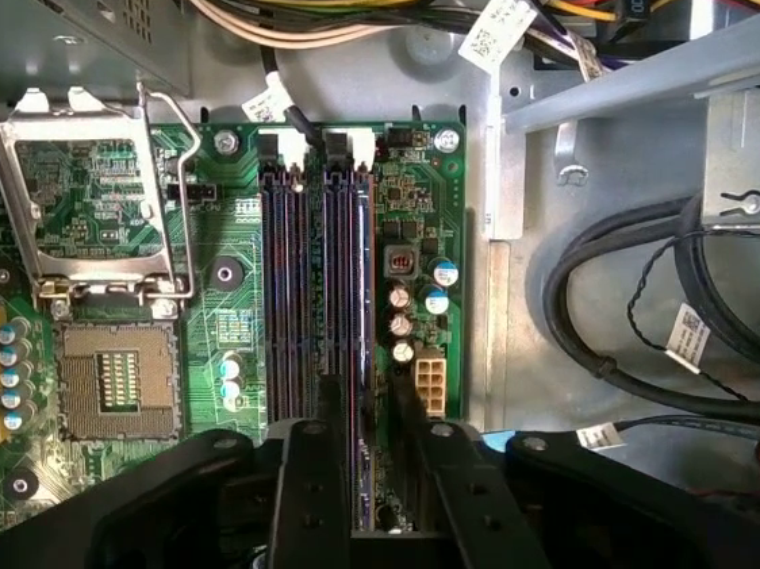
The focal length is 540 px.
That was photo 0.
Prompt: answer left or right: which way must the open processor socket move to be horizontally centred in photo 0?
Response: right

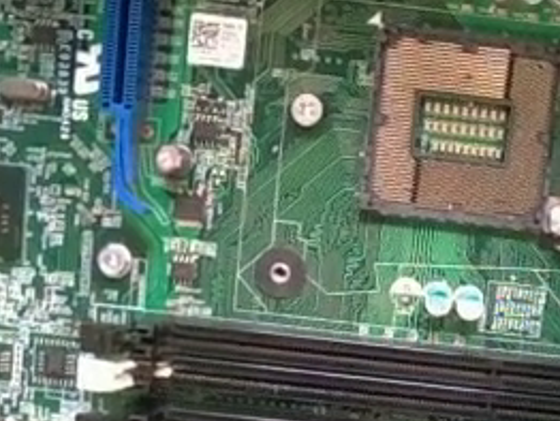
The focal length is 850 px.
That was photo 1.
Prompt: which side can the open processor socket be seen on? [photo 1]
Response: right

